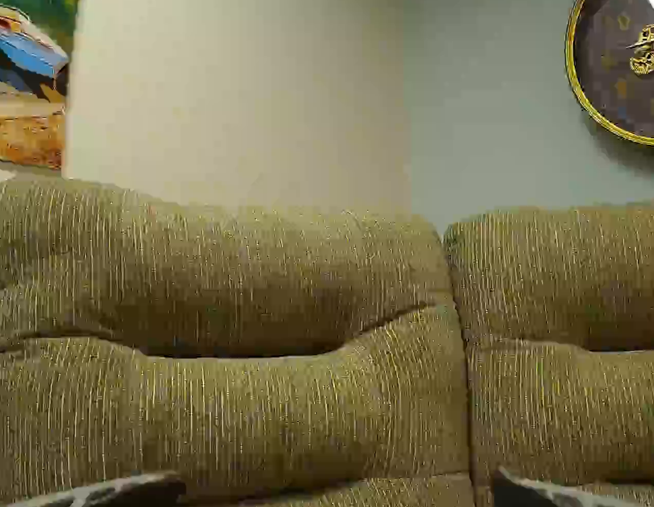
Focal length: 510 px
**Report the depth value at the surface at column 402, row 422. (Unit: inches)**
I'd say 25.8 in.

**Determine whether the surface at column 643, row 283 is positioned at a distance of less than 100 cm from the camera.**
yes

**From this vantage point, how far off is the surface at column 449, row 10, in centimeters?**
About 178.7 cm from the camera.

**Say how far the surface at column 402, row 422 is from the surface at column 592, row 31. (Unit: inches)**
Just about 49.1 in.

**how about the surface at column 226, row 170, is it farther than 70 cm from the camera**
yes

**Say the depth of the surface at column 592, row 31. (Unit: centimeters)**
It's 134.7 cm away.

